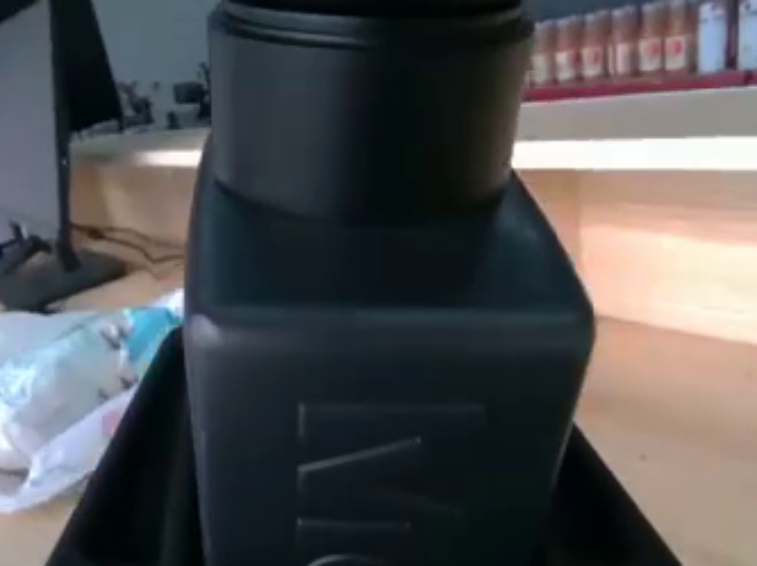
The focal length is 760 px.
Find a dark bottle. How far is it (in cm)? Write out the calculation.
Pixel: (387, 333)
Edges: (187, 352), (589, 352)
Size in pixels = 589 - 187 = 402 px
Real size: about 3.4 cm
Distance = focal length * real size / size in pixels = 760 * 3.4 / 402 = 6.4 cm
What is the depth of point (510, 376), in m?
0.063
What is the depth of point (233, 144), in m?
0.072
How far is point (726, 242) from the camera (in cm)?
50.2
